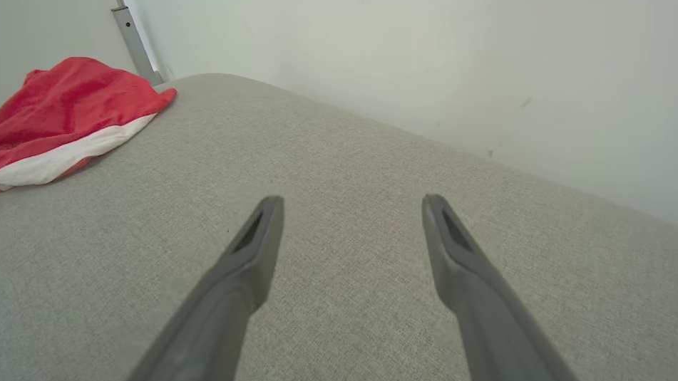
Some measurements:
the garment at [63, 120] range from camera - 39 cm
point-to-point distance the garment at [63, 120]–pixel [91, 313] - 26 cm
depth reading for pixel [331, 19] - 57 cm
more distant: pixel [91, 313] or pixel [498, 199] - Pixel [498, 199]
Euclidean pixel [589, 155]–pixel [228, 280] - 48 cm
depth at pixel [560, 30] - 36 cm
